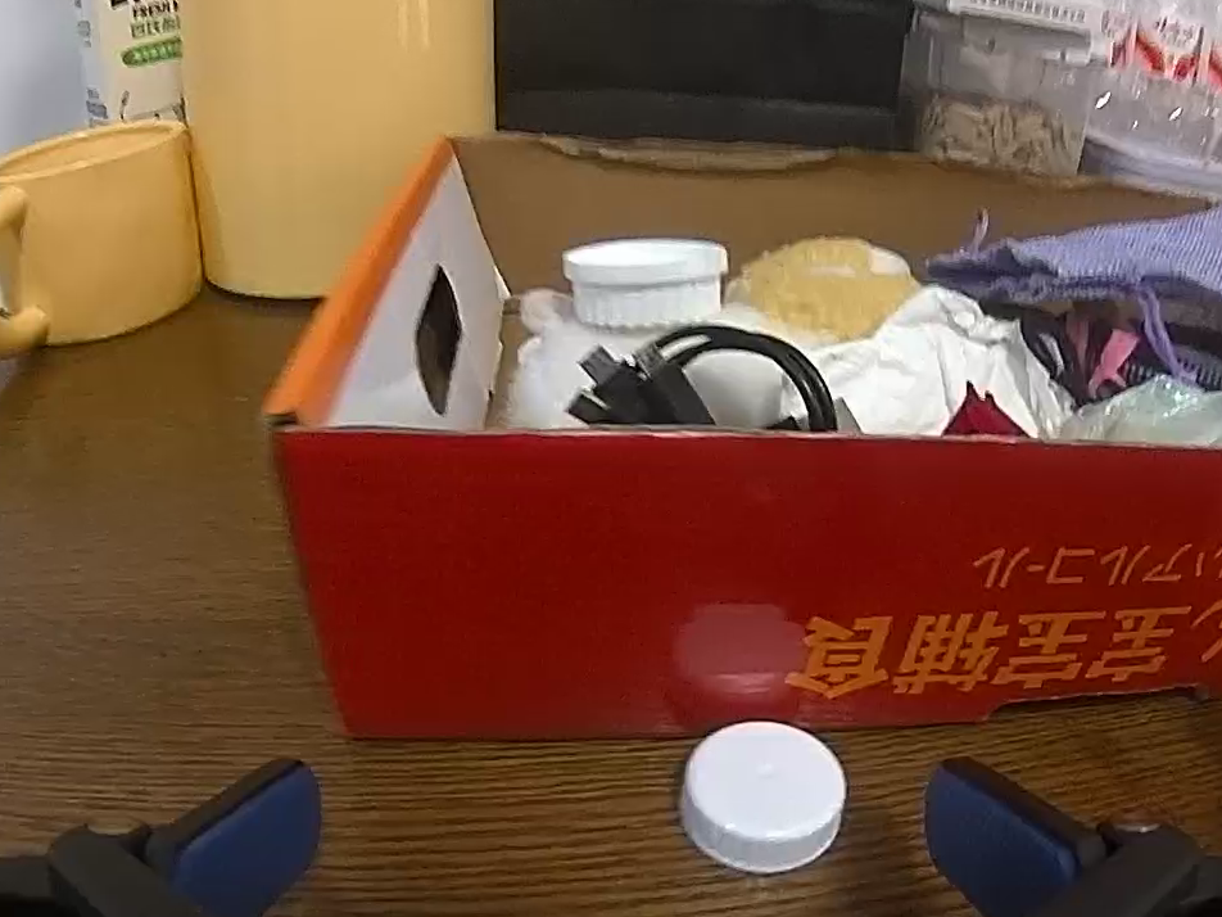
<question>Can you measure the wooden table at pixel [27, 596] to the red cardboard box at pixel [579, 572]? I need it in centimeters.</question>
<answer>16</answer>
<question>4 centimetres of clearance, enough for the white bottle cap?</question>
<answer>Yep.</answer>
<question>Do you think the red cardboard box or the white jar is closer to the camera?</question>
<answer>red cardboard box</answer>
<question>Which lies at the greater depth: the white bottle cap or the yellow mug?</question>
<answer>yellow mug</answer>
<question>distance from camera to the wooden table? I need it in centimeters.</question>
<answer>22</answer>
